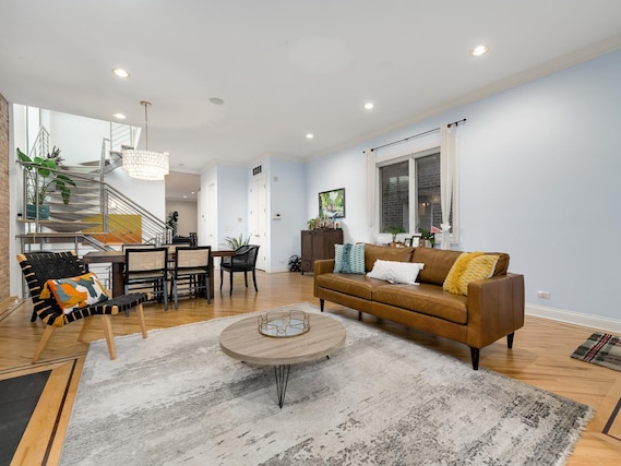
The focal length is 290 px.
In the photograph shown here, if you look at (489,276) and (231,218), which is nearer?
(489,276)

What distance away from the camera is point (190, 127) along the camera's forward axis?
538 cm

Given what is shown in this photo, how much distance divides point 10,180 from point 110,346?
3780 millimetres

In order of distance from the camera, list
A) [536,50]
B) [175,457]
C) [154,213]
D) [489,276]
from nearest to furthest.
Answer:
1. [175,457]
2. [489,276]
3. [536,50]
4. [154,213]

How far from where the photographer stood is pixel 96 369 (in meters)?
2.29

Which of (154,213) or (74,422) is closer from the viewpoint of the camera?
(74,422)

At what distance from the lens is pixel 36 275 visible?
2.58 m

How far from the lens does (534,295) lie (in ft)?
11.4

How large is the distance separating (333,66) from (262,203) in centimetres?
461

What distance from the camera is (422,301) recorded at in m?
2.52

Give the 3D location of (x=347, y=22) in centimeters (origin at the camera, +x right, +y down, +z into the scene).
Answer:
(35, -195, 266)

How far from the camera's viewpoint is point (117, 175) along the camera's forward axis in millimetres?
7436

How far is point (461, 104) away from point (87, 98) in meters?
5.42

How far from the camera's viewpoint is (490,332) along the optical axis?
2208 millimetres

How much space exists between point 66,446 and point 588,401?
297cm

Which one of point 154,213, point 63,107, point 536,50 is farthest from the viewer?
point 154,213

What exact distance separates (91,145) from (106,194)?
6.23 feet

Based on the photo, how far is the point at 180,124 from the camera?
5.26 metres

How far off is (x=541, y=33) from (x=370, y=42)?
1.68 meters

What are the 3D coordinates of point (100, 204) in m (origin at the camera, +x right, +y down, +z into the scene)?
(-4.75, -0.65, 6.72)

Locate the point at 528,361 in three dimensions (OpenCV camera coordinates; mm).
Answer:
(1784, 1050, 2295)

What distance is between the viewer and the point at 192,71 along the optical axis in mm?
3502

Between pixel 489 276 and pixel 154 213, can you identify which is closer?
pixel 489 276
